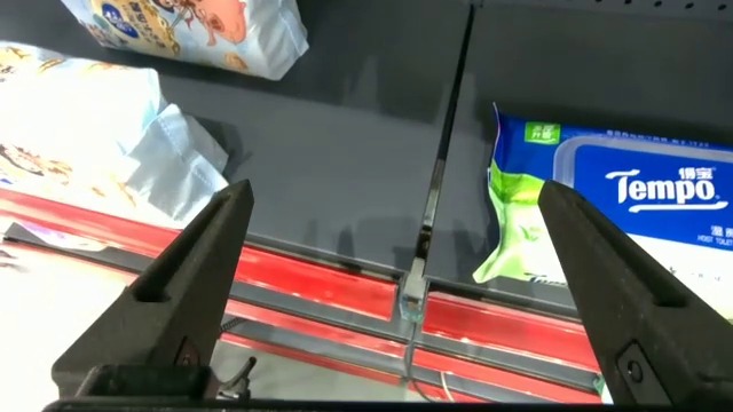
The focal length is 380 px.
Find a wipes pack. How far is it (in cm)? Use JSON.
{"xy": [241, 36], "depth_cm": 31.3}
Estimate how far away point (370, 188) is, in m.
0.299
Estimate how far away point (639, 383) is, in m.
0.077
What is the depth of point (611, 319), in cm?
8.7
